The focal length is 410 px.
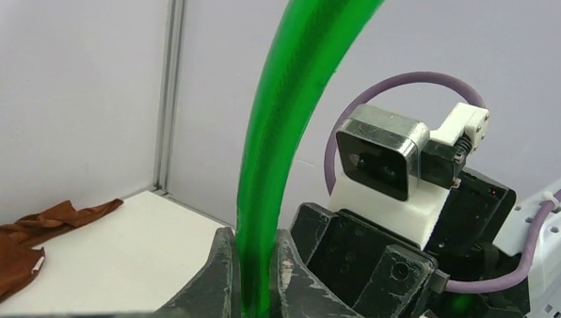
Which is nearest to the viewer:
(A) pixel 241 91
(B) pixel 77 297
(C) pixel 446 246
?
(C) pixel 446 246

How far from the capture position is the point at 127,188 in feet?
3.045

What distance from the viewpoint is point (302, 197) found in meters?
0.866

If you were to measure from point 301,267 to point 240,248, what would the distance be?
21mm

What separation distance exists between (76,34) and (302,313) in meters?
0.762

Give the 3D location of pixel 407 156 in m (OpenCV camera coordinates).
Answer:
(0.060, -0.001, 0.197)

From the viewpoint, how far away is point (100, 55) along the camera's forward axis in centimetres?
75.6

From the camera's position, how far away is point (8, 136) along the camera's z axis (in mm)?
643

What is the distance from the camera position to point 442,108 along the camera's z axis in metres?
0.716

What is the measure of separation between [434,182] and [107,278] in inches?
23.26

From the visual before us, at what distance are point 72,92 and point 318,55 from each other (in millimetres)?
763

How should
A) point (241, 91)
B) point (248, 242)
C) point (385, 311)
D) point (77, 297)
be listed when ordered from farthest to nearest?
point (241, 91) > point (77, 297) > point (385, 311) > point (248, 242)

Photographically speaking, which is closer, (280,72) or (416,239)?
(280,72)

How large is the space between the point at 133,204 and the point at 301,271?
84.2cm

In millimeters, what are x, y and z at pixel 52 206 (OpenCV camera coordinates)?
(-437, 91, 753)

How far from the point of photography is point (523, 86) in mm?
658

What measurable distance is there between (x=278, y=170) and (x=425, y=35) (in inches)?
27.03

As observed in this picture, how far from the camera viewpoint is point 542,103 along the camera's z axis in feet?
2.140

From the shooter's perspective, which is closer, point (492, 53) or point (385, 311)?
point (385, 311)

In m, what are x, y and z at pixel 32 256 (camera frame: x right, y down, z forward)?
(-0.400, 0.156, 0.626)

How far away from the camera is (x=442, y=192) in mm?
213

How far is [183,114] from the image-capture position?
0.956 m

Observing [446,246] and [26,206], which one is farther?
[26,206]
